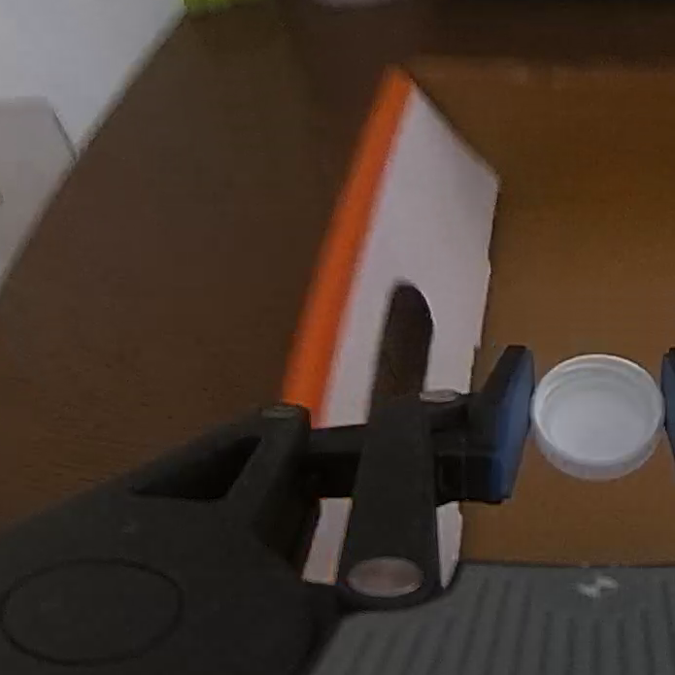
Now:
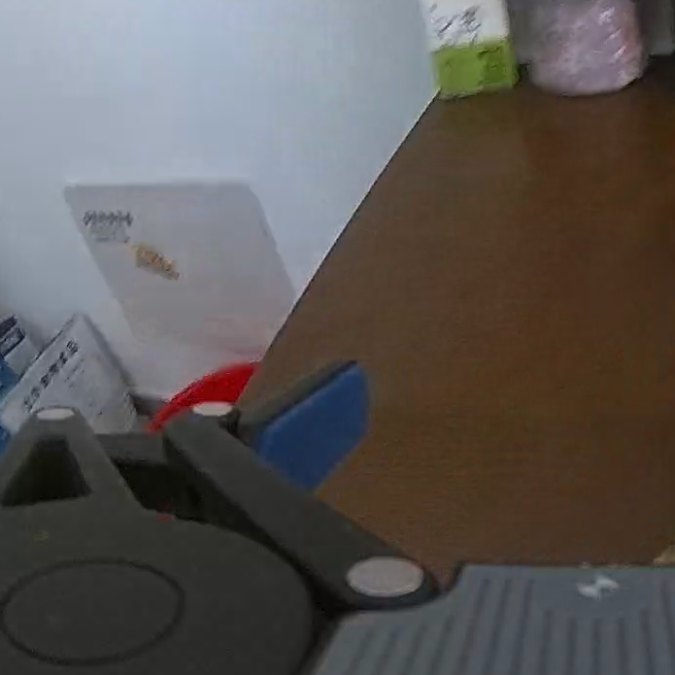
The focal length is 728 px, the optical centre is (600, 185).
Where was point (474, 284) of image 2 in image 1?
[137, 327]
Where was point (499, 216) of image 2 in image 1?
[189, 210]
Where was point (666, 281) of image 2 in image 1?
hidden
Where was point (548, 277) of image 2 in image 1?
[220, 323]
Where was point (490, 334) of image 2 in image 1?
[139, 417]
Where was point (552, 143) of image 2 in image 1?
[284, 84]
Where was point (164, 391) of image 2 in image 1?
hidden
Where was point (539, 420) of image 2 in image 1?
hidden
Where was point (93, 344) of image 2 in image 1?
out of view
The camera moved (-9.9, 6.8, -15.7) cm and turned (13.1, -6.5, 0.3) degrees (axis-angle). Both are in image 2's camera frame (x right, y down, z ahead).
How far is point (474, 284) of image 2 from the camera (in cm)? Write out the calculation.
Same point in image 1: (137, 327)
Lens distortion: too large to triangulate
Depth ≈ 42.8 cm
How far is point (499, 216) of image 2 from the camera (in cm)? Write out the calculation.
Same point in image 1: (189, 210)
Lens distortion: too large to triangulate
Depth ≈ 48.6 cm
